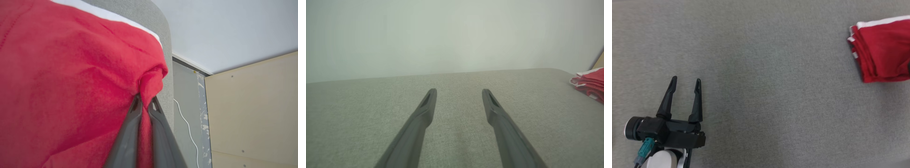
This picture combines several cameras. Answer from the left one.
Input: Does the spot at (272, 39) appear deeper in the image than the beige panel at pixel (251, 112)? True or false?
Output: False.
Input: Is the spot at (168, 91) or is the spot at (269, 54) the farther one from the camera?
Output: The spot at (269, 54).
Input: What's the distance from my viewpoint to the spot at (241, 23)?
Output: 45.3 cm.
Input: what's the gap in depth from the spot at (147, 26) to the spot at (240, 145)
Output: 41.3 cm.
Input: What's the distance from my viewpoint to the spot at (201, 35)?
Output: 53.7 cm.
